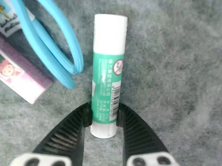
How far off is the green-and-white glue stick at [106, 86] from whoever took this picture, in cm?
10.5 cm
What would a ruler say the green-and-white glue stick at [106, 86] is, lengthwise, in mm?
86 mm
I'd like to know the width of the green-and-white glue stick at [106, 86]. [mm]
20 mm
